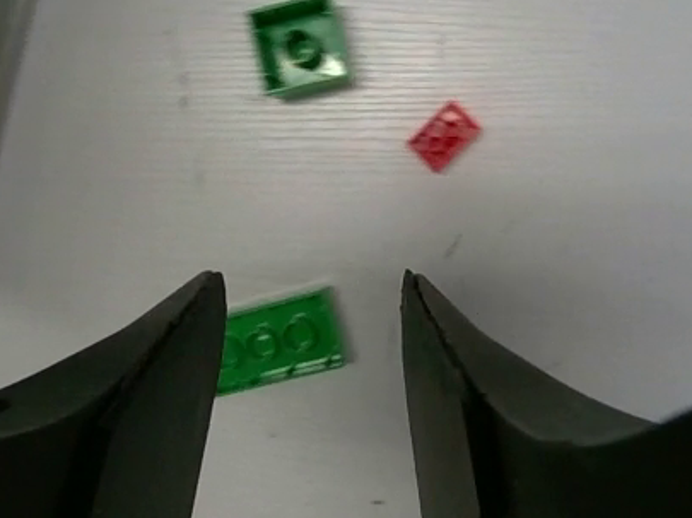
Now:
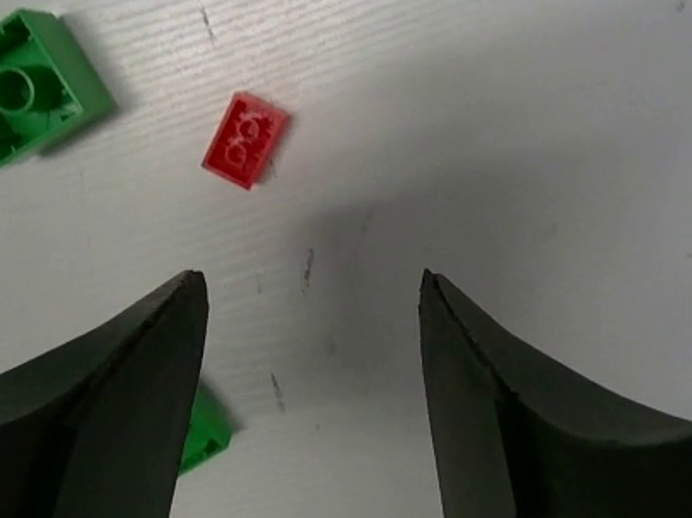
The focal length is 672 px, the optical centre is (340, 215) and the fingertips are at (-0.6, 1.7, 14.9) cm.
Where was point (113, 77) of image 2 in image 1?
[358, 61]
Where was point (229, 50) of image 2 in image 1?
[451, 68]
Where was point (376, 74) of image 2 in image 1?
[553, 120]
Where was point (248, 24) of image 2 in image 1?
[472, 55]
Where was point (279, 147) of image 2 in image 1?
[465, 150]
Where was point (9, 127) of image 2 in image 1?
[275, 71]
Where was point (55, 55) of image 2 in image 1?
[332, 31]
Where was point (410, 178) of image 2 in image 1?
[553, 205]
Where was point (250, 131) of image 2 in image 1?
[449, 131]
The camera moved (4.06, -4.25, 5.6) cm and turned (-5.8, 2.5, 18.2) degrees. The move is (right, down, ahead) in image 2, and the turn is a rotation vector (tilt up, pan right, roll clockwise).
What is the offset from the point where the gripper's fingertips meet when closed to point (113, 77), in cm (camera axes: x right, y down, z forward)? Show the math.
Same point in image 1: (358, 61)
Lens distortion: small
With the camera's turn undone = (358, 61) rotated by (5.8, -2.5, -18.2) degrees = (268, -5)
Parallax in x = 268 - 113 = 155 px
Pixels from centre = 268 - 340 = -72 px
Depth = (focal length * move right - pixels from centre * move ahead) / parallax = (672 * 4.06 - (-72) * 5.6) / 155 = (2728.32 - (-403.2)) / 155 = 3131.52 / 155 = 20.2 cm
Right of the camera = (x - centre x) * depth / focal length = (113 - 340) * 20.2 / 672 = -6.8 cm
Down from the camera = (y - centre y) * depth / focal length = (77 - 215) * 20.2 / 672 = -4.1 cm
Offset = (right, down, depth) - fingertips = (-6.8, -4.1, 20.2) - (-0.6, 1.7, 14.9) = (-6.2, -5.8, 5.3) cm
Would closing now pinch that exact spot? no
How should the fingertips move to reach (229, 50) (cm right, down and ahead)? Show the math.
Same point in image 1: (451, 68)
Lens distortion: small
With the camera's turn undone = (451, 68) rotated by (5.8, -2.5, -18.2) degrees = (361, -27)
Parallax in x = 361 - 229 = 132 px
Pixels from centre = 361 - 340 = 21 px
Depth = (focal length * move right - pixels from centre * move ahead) / parallax = (672 * 4.06 - 21 * 5.6) / 132 = (2728.32 - 117.6) / 132 = 2610.72 / 132 = 19.8 cm
Right of the camera = (x - centre x) * depth / focal length = (229 - 340) * 19.8 / 672 = -3.3 cm
Down from the camera = (y - centre y) * depth / focal length = (50 - 215) * 19.8 / 672 = -4.9 cm
Offset = (right, down, depth) - fingertips = (-3.3, -4.9, 19.8) - (-0.6, 1.7, 14.9) = (-2.7, -6.6, 4.9) cm
Would closing now pinch that exact spot? no
